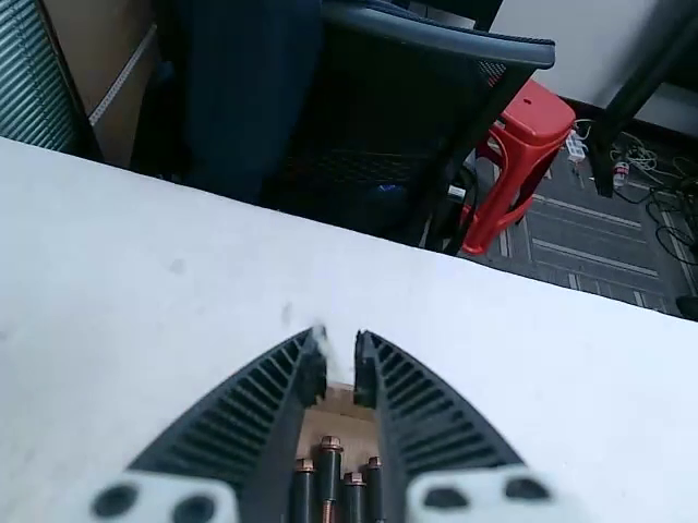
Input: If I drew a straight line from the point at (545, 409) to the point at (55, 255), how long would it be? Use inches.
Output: Roughly 18.0 in.
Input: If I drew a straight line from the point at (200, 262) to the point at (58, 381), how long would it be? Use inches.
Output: Roughly 5.8 in.
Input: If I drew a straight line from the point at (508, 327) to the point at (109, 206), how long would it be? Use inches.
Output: Roughly 16.0 in.
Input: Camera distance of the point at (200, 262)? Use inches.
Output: Roughly 18.0 in.
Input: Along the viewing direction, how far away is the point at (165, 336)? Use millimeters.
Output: Roughly 408 mm.
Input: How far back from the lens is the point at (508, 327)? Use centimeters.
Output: Roughly 49.5 cm.
